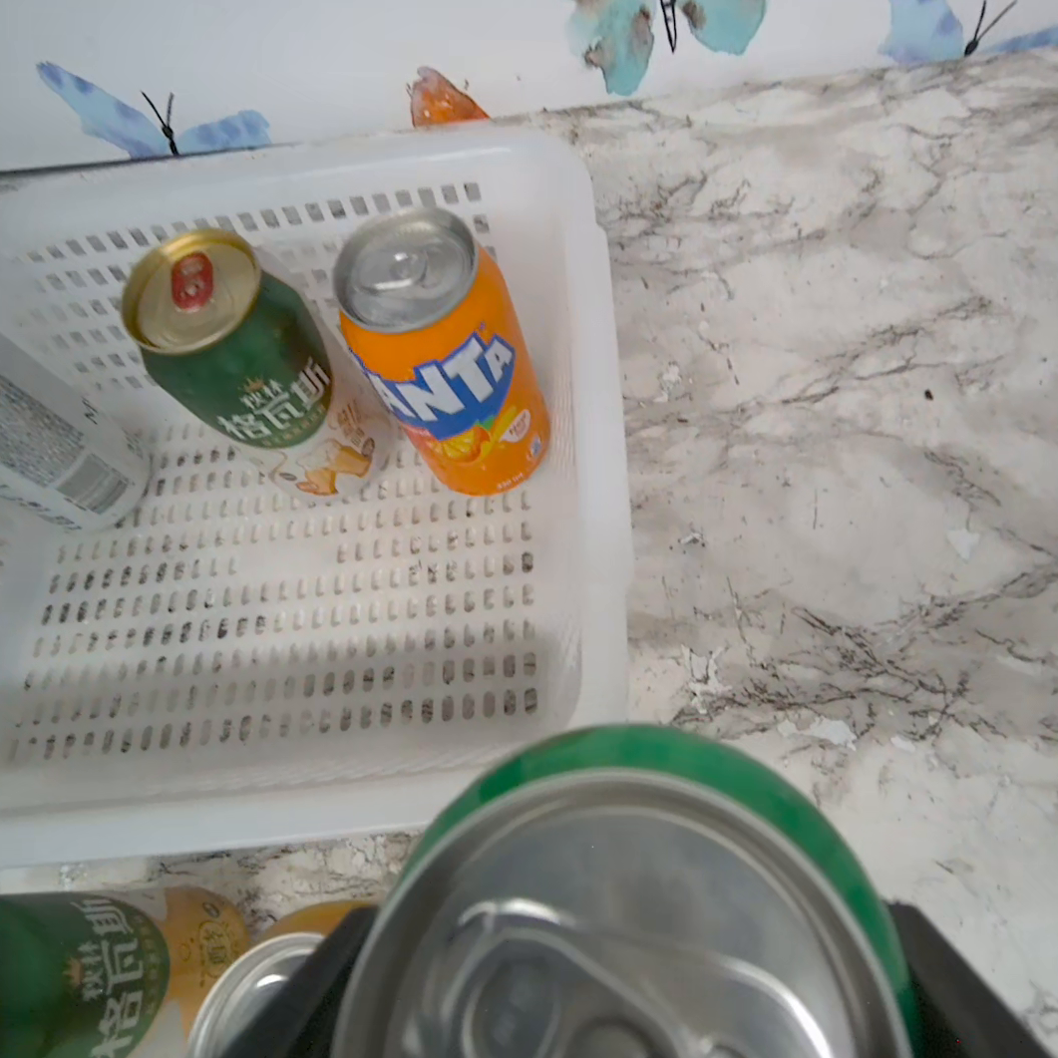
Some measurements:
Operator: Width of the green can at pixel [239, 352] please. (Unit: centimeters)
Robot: 5.8 cm, roughly.
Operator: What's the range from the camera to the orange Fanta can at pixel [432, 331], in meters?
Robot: It's about 0.232 m away.
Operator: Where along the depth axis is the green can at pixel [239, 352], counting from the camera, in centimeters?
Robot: 24.4 cm.
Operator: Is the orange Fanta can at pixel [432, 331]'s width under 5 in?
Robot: Yes.
